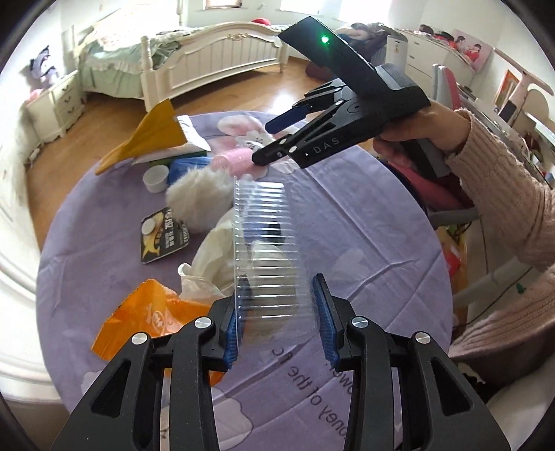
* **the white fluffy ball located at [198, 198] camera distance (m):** 0.185
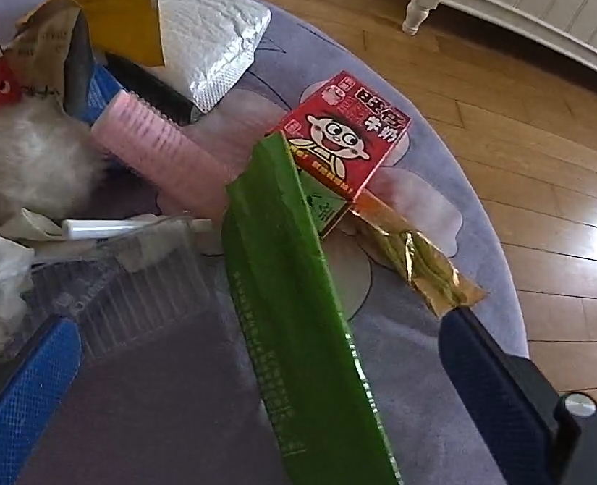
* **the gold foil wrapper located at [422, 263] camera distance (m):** 0.216
